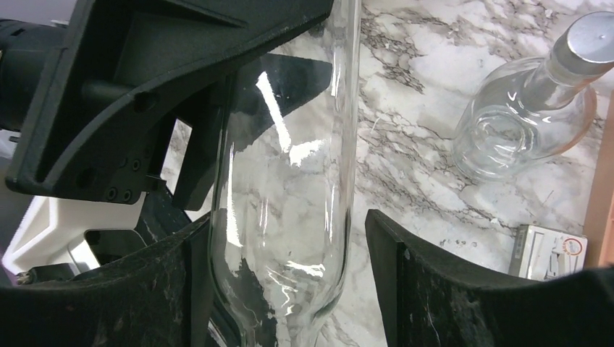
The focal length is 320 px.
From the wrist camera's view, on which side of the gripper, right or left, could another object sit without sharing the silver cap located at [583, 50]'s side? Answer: left
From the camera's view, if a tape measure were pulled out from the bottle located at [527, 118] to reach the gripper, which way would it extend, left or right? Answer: left
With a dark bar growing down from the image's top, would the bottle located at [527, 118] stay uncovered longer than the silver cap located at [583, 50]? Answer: yes
